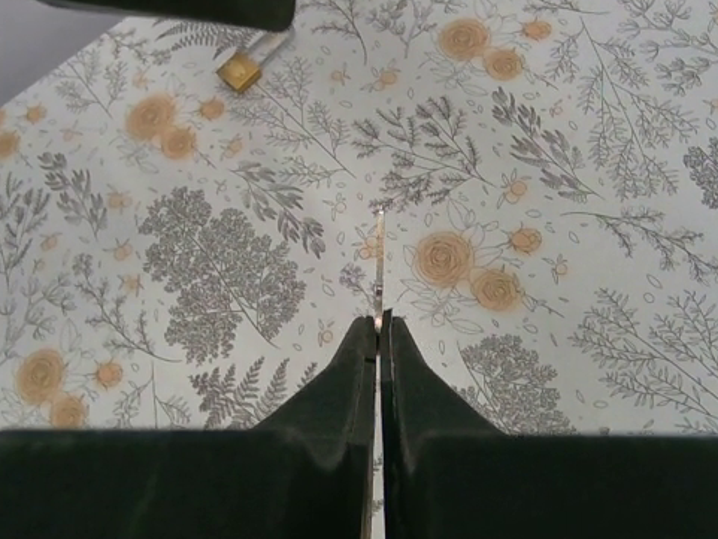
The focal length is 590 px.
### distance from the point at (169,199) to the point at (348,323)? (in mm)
180 millimetres

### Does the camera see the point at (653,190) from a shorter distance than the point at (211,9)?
nope

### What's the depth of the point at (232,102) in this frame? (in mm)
479 millimetres

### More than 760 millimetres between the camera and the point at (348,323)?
nope

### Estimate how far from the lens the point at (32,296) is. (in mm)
461 millimetres

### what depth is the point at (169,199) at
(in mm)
461 millimetres

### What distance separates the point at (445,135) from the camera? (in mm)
422 millimetres

